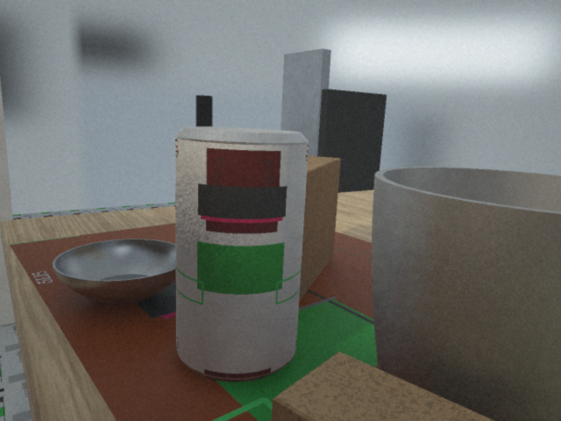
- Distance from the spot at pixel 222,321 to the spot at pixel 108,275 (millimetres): 157
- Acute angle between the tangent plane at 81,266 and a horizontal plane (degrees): 48
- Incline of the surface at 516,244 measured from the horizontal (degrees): 89
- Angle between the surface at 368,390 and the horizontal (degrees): 0
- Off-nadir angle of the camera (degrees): 78
